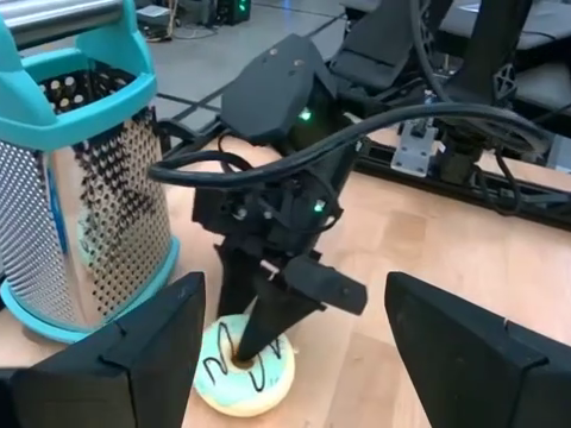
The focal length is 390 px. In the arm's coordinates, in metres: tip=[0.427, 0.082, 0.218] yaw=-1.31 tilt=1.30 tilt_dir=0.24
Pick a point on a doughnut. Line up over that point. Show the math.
Doughnut: pixel (244, 388)
Going straight down, the gripper lands: below the image
Gap right in the image ≈ -0.006 m
Gap up in the image ≈ 0.080 m
Image right, in the arm's axes = (cos(yaw), sin(yaw)) = (cos(-1.31), sin(-1.31)) = (0.258, -0.966)
Image up, in the arm's axes = (-sin(yaw), cos(yaw)) = (0.966, 0.258)
Move = gap right · image right + gap up · image up = -0.006 · (0.258, -0.966) + 0.080 · (0.966, 0.258) = (0.076, 0.026) m
Goal = tip + move = (0.427, 0.082) + (0.076, 0.026) = (0.503, 0.108) m
Distance to move = √(0.076² + 0.026²) = 0.080 m
Lined up already (within 0.02 m)? 0.080 ≥ 0.02, so no
